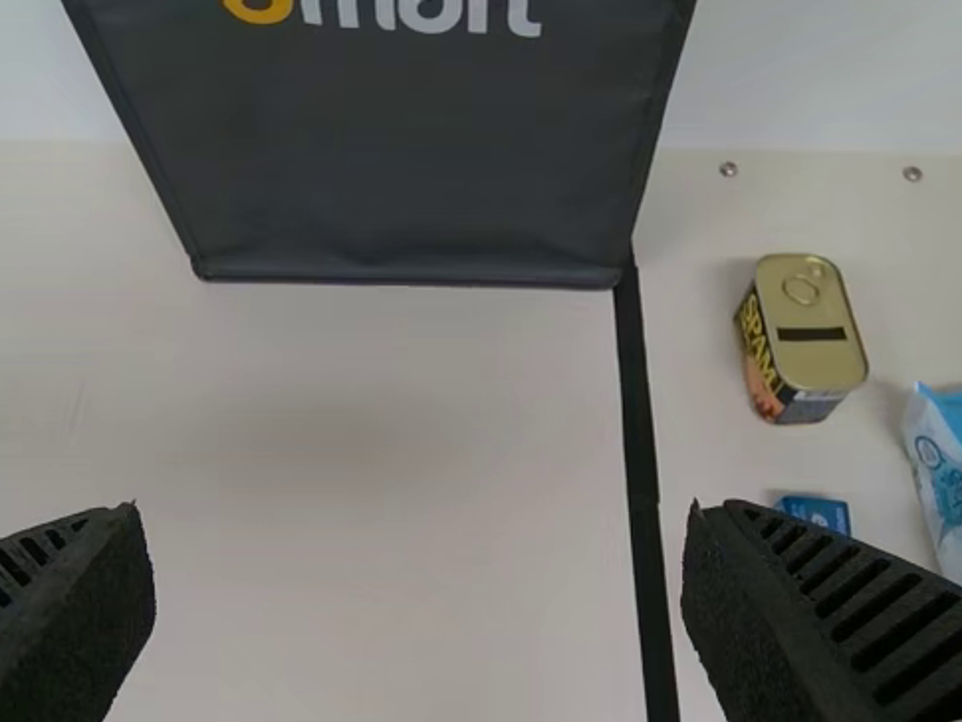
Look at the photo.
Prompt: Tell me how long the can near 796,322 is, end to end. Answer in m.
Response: roughly 0.111 meters

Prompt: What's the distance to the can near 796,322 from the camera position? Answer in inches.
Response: roughly 18.7 inches

